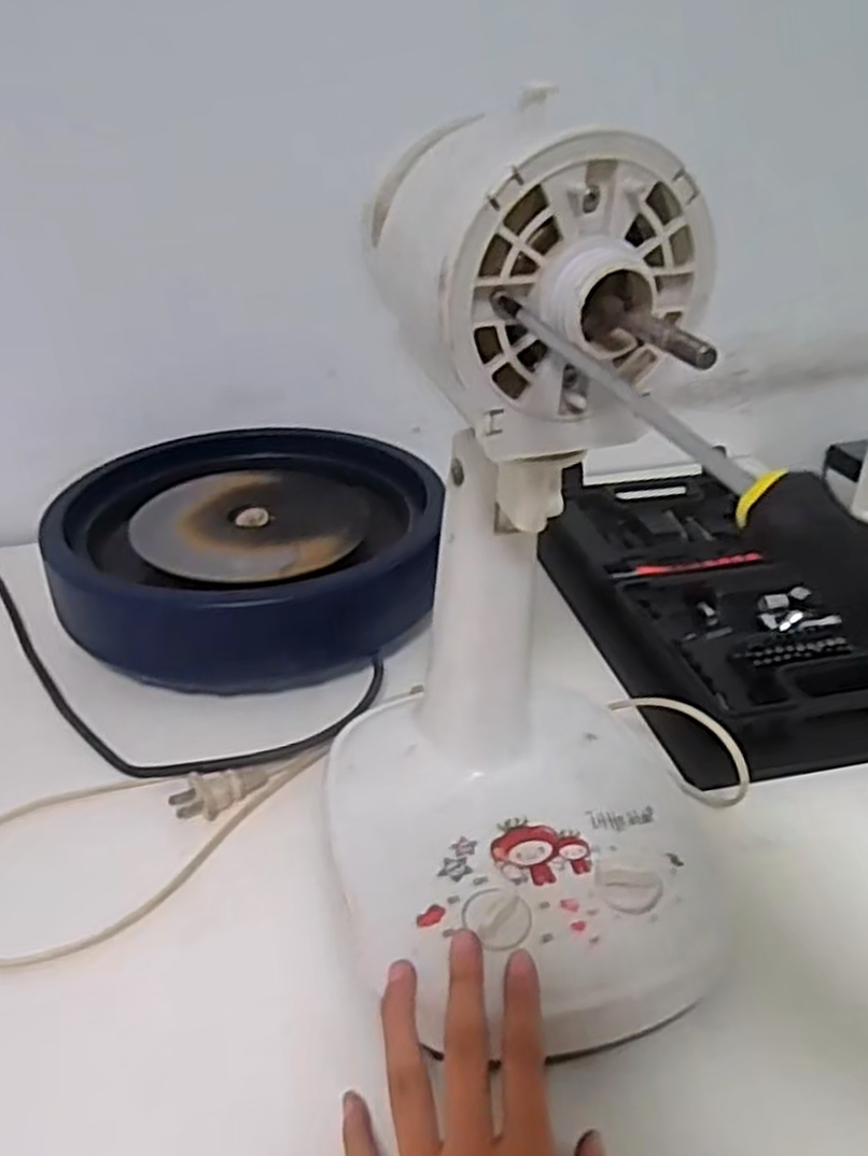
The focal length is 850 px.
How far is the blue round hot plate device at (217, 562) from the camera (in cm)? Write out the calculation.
Edges: (38, 549), (439, 549)
Physical span ~ 32.5 cm
Span in pixels = 439 - 38 = 401 px
Distance = focal length * physical span / span in pixels = 850 * 32.5 / 401 = 68.9 cm
